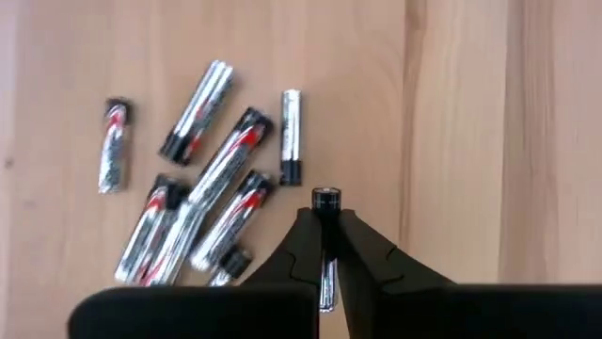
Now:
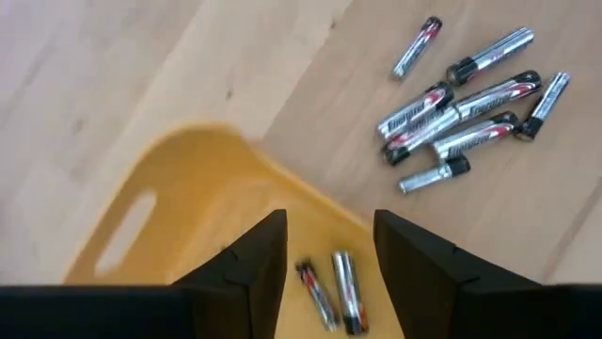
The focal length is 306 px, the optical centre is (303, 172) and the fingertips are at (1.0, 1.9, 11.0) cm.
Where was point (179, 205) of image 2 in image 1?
out of view
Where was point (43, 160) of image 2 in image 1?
out of view
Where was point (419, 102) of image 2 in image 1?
[144, 219]
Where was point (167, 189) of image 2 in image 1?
out of view
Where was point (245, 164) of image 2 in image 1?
out of view
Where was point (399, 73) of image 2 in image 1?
[106, 189]
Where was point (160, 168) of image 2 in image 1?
out of view
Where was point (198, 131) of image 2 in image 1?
out of view
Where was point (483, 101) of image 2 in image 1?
[215, 176]
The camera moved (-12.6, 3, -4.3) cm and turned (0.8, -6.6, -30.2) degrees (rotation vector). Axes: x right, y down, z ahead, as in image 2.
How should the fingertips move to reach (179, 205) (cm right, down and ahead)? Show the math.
Same point in image 1: out of view, so can't triangulate
Depth ≈ 17.4 cm
Right of the camera = (x - centre x) × depth / focal length = (179 - 303) × 17.4 / 306 = -7.1 cm
Down from the camera = (y - centre y) × depth / focal length = (205 - 172) × 17.4 / 306 = 1.9 cm
From the fingertips = (right, down, depth) - fingertips = (-7.1, 1.9, 17.4) - (1.0, 1.9, 11.0) = (-8.1, 0.0, 6.4) cm
Is that point where the fingertips would close? no
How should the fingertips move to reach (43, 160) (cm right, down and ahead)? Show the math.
Same point in image 1: out of view, so can't triangulate
Depth ≈ 22.4 cm
Right of the camera ≈ -19.3 cm
Down from the camera ≈ -0.9 cm
From the fingertips = (right, down, depth) - fingertips = (-19.3, -0.9, 22.4) - (1.0, 1.9, 11.0) = (-20.3, -2.8, 11.4) cm
Is that point where the fingertips would close? no
